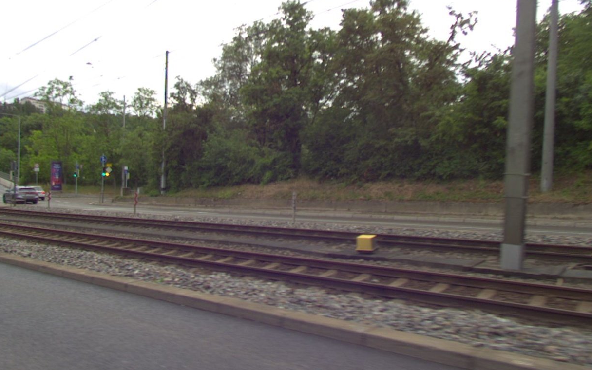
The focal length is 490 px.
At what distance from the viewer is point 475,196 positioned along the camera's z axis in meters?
21.9

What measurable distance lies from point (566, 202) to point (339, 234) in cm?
1079

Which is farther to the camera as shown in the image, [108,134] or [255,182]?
[108,134]

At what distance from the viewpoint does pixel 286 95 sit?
31820 millimetres

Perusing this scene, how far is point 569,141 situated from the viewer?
2215cm

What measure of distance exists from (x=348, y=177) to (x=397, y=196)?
442cm

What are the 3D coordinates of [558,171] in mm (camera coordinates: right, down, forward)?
(10885, -574, 21286)

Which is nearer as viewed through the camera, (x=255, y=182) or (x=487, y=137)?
(x=487, y=137)

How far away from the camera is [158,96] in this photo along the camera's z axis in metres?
67.7

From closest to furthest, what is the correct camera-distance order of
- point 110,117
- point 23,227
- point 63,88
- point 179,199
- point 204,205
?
point 23,227, point 204,205, point 179,199, point 110,117, point 63,88

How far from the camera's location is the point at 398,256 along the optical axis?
32.0ft

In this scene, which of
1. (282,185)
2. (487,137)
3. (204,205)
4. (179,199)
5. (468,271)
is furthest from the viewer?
(179,199)

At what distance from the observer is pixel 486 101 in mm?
21828

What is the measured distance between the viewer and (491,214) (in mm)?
20795

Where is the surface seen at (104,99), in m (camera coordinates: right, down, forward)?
(-25.71, -11.24, 63.28)

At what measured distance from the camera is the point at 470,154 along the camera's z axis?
2308 cm

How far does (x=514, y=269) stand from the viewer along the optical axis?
8.23m

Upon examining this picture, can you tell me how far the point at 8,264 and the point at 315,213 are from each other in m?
17.2

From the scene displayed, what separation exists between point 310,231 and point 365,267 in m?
5.86

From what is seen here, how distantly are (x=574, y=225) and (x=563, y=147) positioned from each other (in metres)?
5.27

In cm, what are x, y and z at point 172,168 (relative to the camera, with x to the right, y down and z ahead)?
(-1027, -134, 3942)

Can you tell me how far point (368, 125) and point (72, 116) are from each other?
52.9 meters
